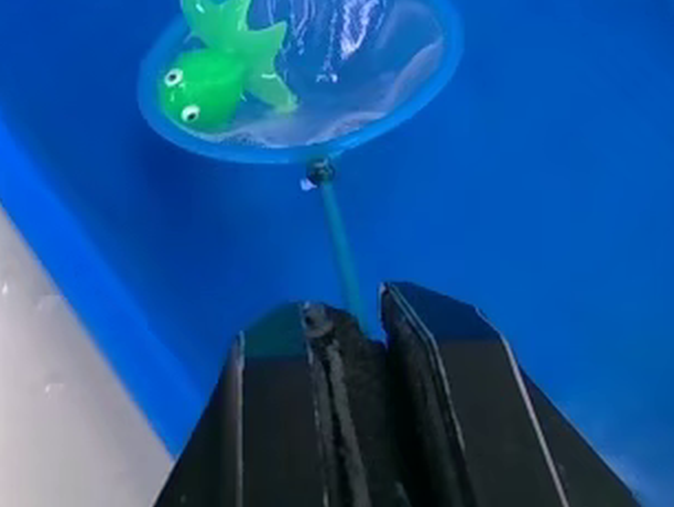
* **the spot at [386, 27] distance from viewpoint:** 20.6 cm.
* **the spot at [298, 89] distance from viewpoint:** 20.2 cm.
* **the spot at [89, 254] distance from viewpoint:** 15.6 cm.
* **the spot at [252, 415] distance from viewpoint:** 6.6 cm.
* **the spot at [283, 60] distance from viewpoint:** 20.6 cm.
